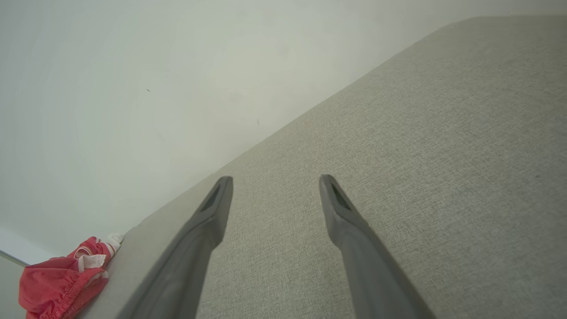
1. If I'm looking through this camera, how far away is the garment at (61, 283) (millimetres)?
About 367 millimetres
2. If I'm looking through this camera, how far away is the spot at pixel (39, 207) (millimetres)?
About 818 millimetres
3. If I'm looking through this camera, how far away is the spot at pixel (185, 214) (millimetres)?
About 414 millimetres
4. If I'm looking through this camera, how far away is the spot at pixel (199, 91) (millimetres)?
About 593 millimetres
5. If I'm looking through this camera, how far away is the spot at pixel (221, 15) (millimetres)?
About 500 millimetres
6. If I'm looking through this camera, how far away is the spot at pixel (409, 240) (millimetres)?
About 168 millimetres
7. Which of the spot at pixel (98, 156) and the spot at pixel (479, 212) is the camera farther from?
The spot at pixel (98, 156)
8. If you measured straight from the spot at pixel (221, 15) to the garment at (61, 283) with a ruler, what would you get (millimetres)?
About 634 millimetres
